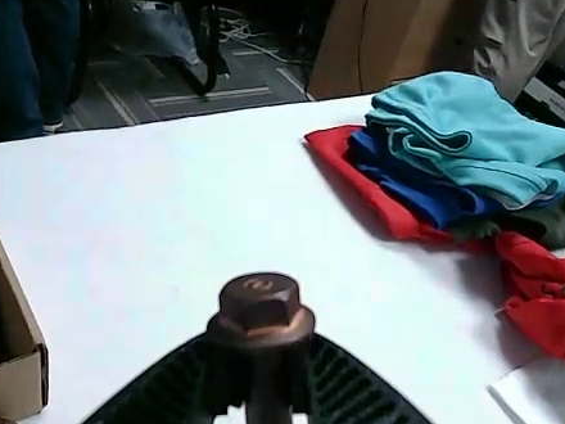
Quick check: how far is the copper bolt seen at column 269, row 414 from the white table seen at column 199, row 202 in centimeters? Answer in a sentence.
distance from the copper bolt seen at column 269, row 414 to the white table seen at column 199, row 202 is roughly 32.4 cm
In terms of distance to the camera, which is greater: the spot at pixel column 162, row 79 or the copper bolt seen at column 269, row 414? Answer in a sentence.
Of the spot at pixel column 162, row 79 and the copper bolt seen at column 269, row 414, the one farther from the camera is the spot at pixel column 162, row 79.
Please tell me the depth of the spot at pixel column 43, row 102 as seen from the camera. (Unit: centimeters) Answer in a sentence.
Looking through the camera, the spot at pixel column 43, row 102 is about 160.9 cm away.
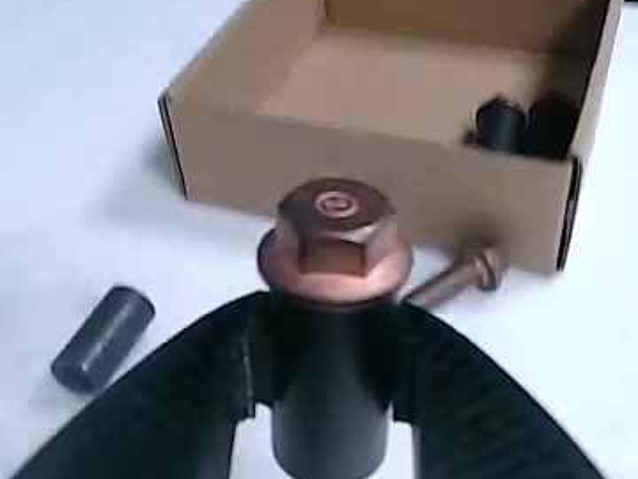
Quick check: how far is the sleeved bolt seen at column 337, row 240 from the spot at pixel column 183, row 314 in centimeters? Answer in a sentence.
distance from the sleeved bolt seen at column 337, row 240 to the spot at pixel column 183, row 314 is roughly 17.4 cm
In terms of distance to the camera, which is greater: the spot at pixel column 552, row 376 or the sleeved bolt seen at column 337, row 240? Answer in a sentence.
Of the spot at pixel column 552, row 376 and the sleeved bolt seen at column 337, row 240, the one farther from the camera is the spot at pixel column 552, row 376.
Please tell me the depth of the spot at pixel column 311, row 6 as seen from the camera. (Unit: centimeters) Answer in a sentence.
Looking through the camera, the spot at pixel column 311, row 6 is about 39.7 cm away.
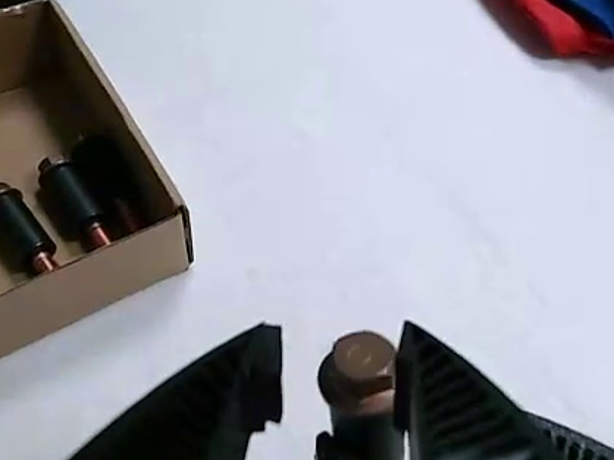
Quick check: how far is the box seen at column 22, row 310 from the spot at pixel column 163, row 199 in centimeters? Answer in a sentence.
distance from the box seen at column 22, row 310 to the spot at pixel column 163, row 199 is roughly 7.4 cm
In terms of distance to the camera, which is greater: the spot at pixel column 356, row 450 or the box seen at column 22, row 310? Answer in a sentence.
Of the spot at pixel column 356, row 450 and the box seen at column 22, row 310, the one farther from the camera is the box seen at column 22, row 310.
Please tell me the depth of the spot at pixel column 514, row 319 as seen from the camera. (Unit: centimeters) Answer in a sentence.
Looking through the camera, the spot at pixel column 514, row 319 is about 32.8 cm away.
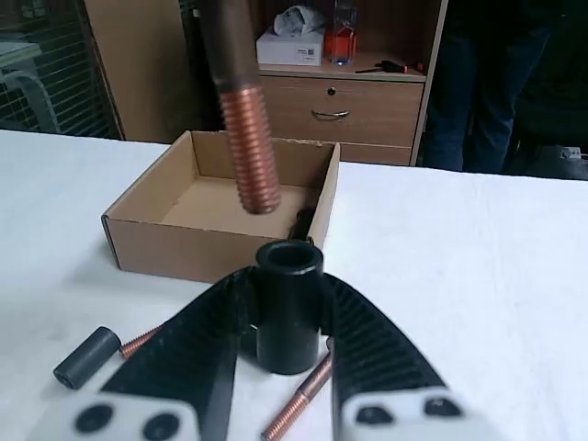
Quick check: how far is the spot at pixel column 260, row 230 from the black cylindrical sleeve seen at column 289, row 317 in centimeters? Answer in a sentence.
distance from the spot at pixel column 260, row 230 to the black cylindrical sleeve seen at column 289, row 317 is roughly 24.1 cm
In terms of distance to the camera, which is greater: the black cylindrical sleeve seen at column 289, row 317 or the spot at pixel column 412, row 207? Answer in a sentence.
Of the black cylindrical sleeve seen at column 289, row 317 and the spot at pixel column 412, row 207, the one farther from the camera is the spot at pixel column 412, row 207.
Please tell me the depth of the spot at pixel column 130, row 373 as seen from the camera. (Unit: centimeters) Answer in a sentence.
Looking through the camera, the spot at pixel column 130, row 373 is about 8.6 cm away.
